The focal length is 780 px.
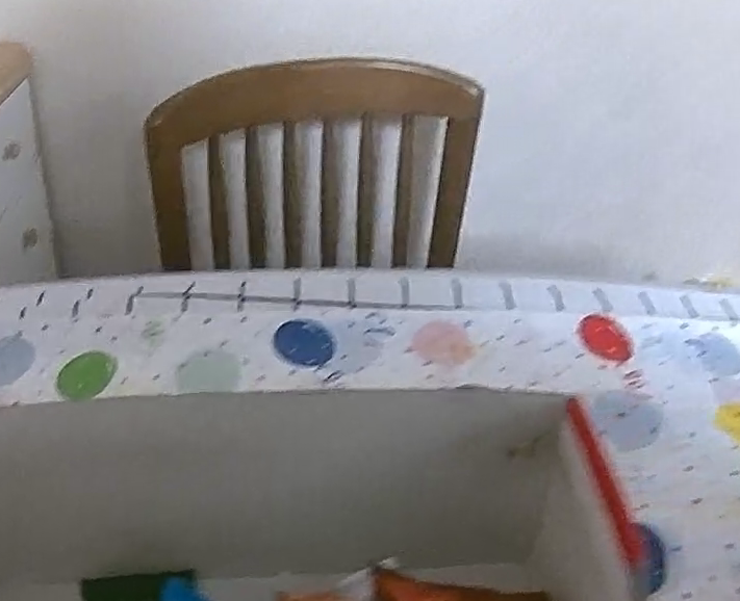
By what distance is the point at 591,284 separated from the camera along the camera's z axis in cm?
58.9

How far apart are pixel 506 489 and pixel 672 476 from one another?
5.89 inches

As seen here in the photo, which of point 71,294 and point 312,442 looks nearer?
point 312,442

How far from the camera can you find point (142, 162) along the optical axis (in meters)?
1.15

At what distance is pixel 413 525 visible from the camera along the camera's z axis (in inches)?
13.10

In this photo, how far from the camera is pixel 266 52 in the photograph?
1087 millimetres

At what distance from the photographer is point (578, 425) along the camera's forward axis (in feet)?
0.97

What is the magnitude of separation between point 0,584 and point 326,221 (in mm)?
811

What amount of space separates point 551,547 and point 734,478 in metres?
0.17

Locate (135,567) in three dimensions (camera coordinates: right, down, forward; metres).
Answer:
(-0.108, 0.118, 0.328)

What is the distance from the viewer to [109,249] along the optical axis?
1.21m

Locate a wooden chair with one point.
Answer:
(329, 167)

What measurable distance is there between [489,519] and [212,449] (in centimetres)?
12.7

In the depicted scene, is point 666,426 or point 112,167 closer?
point 666,426

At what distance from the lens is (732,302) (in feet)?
1.95

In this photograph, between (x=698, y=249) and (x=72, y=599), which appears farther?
(x=698, y=249)

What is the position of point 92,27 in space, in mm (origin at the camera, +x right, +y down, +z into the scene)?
(-392, -410, 1026)

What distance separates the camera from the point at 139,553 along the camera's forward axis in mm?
324

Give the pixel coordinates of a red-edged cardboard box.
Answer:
(241, 459)
